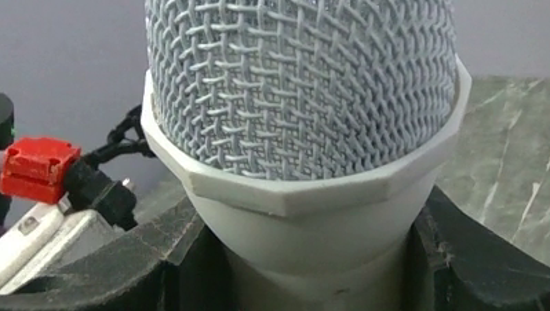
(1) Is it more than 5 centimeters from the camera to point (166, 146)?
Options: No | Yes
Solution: Yes
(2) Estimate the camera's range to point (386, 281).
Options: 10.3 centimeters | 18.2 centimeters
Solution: 10.3 centimeters
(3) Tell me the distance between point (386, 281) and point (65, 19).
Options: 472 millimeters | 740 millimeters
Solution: 740 millimeters
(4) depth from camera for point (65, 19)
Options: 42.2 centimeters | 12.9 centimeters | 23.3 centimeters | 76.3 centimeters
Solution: 76.3 centimeters
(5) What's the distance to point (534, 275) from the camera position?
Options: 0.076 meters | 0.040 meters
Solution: 0.076 meters
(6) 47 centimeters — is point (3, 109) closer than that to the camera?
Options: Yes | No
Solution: Yes
